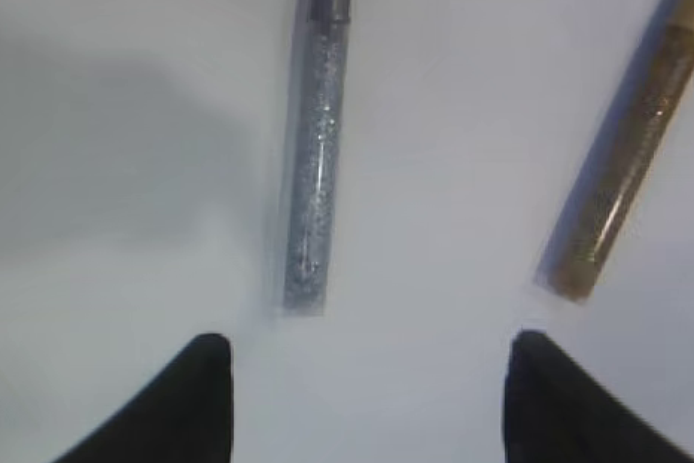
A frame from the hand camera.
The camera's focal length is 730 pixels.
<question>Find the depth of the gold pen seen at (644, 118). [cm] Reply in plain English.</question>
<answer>The distance from the camera to the gold pen seen at (644, 118) comes out to 24.1 cm.</answer>
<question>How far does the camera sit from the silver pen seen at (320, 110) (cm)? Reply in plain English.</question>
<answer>The picture puts the silver pen seen at (320, 110) at a depth of 23.3 cm.</answer>
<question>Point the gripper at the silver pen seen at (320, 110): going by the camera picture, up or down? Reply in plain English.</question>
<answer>To aim directly at the silver pen seen at (320, 110), the end effector must shift, in its own camera frame, up.</answer>
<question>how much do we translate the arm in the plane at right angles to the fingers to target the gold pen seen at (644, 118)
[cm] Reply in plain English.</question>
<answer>Depth aside, aligning with the gold pen seen at (644, 118) needs a move of 9.1 cm right and 0.8 cm up.</answer>
